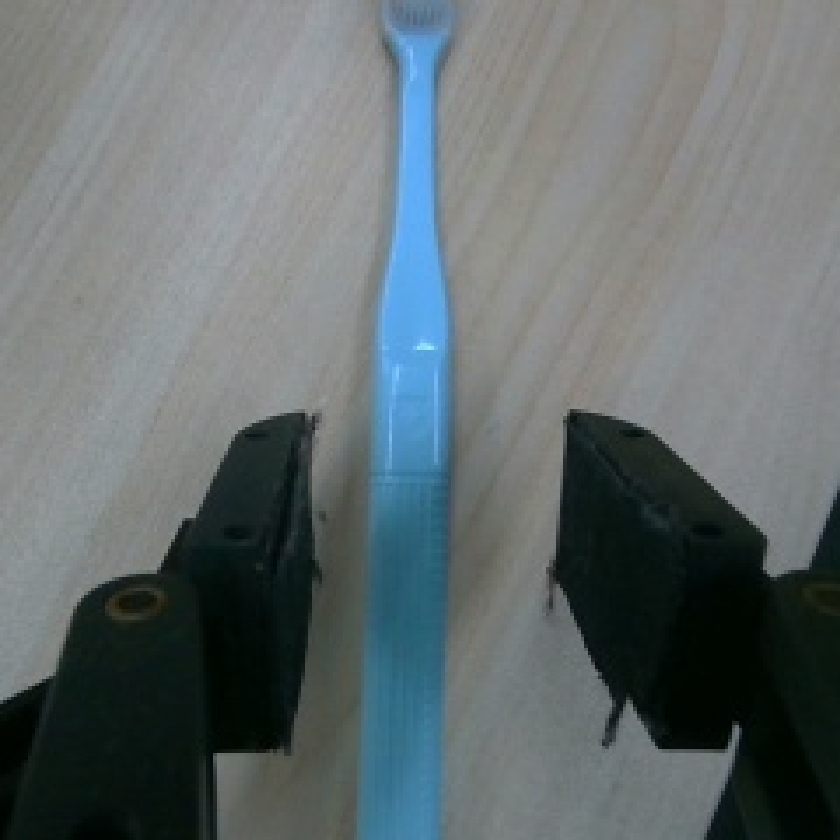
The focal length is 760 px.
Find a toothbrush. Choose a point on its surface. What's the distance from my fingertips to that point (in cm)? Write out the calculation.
Where the fingertips would meet: pixel (443, 471), depth ≈ 11.4 cm
Toothbrush: pixel (407, 481), depth ≈ 12.0 cm
Ahead = object depth − fingertip depth = 12.0 − 11.4 = 0.6 cm
Right of the fingertips ≈ -0.5 cm
Down from the fingertips ≈ 0.2 cm
Total distance = √(ahead² + right² + down²) = √(0.6² + (-0.5)² + 0.2²) = 0.8 cm
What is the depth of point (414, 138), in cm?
12.9
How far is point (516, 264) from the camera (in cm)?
13.0
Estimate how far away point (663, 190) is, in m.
0.133
